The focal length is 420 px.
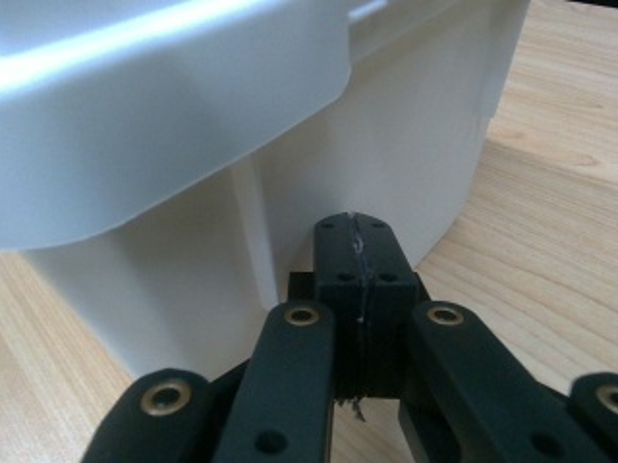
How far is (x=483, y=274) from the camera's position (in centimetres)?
18.2

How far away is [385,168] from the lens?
10.7cm

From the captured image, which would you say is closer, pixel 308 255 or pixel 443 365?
pixel 443 365

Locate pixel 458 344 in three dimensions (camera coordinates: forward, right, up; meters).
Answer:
(0.065, 0.023, -0.017)

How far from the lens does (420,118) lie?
0.108 m

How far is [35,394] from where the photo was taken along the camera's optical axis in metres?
0.156

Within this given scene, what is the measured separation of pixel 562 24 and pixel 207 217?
1.383ft

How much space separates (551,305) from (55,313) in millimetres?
209

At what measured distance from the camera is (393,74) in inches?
3.44

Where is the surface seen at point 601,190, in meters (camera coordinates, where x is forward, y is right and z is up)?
(0.215, 0.151, 0.021)

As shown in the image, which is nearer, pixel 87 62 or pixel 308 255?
pixel 87 62

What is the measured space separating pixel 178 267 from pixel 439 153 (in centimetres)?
10.5

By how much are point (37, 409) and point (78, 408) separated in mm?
15

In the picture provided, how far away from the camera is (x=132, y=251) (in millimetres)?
65

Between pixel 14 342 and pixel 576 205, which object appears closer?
pixel 14 342

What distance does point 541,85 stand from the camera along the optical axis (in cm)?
29.3

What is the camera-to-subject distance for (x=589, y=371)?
15.0 cm
